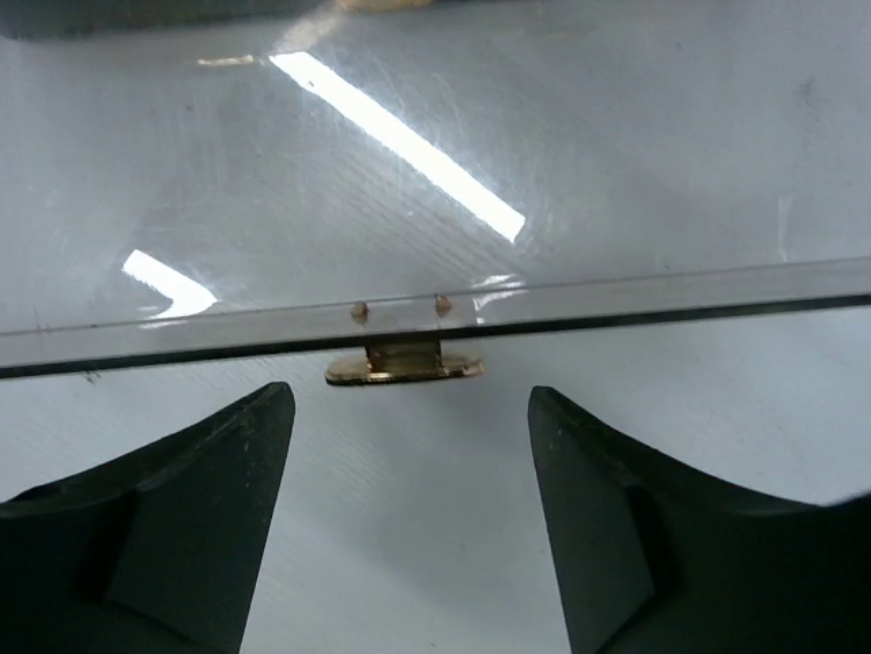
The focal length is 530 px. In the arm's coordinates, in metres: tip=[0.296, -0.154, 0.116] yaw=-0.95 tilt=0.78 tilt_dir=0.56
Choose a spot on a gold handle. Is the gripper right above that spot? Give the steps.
Gold handle: pixel (404, 365)
Going straight down, the gripper lands at: (406, 349)
Gap right in the picture ≈ -0.002 m
Gap up in the picture ≈ -0.007 m
Picture right, in the arm's axes = (cos(yaw), sin(yaw)) = (cos(-0.95), sin(-0.95)) = (0.582, -0.813)
Picture up, in the arm's axes = (-sin(yaw), cos(yaw)) = (0.813, 0.582)
Move = gap right · picture right + gap up · picture up = -0.002 · (0.582, -0.813) + (-0.007) · (0.813, 0.582) = (-0.007, -0.002) m
New position = tip + move = (0.296, -0.154) + (-0.007, -0.002) = (0.289, -0.156) m
Distance to move = √((-0.007)² + (-0.002)²) = 0.007 m
Lined up (within 0.02 m)? 0.007 < 0.02, so yes
